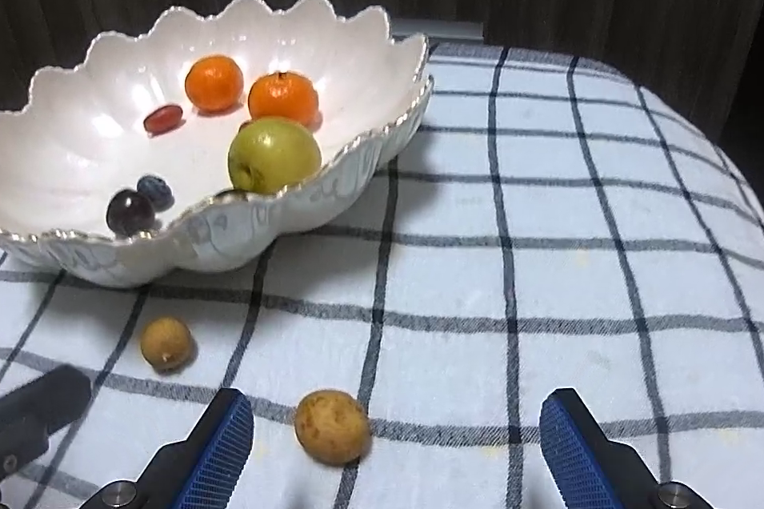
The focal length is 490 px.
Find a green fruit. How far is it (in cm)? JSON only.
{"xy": [271, 151], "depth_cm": 22.9}
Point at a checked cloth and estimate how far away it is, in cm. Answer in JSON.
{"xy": [556, 231], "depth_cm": 25.3}
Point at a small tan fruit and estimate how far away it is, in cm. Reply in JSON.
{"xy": [334, 430], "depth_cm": 15.8}
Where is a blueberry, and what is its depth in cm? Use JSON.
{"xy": [151, 188], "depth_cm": 24.9}
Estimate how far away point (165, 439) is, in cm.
17.3
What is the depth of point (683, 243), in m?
0.240
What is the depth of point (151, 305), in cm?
22.0
